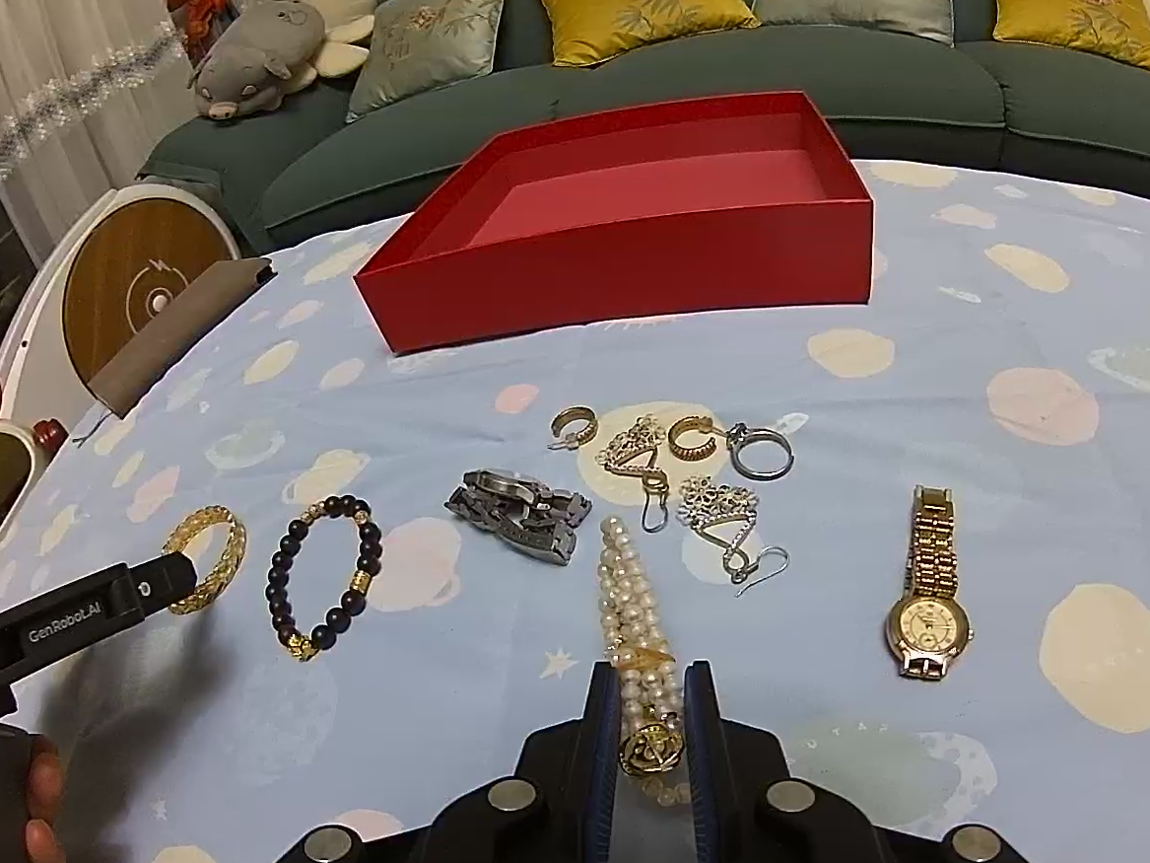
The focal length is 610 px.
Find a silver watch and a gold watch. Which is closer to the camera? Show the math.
Silver watch: at (519, 513), depth ≈ 19.2 cm
Gold watch: at (928, 587), depth ≈ 14.9 cm
Comparison: 14.9 < 19.2
Closer: gold watch
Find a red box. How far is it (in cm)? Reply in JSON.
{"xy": [621, 296], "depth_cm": 25.4}
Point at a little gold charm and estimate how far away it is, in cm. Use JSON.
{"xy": [650, 750], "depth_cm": 11.6}
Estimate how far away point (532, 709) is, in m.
0.156
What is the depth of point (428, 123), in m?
0.867
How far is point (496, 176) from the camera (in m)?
0.396
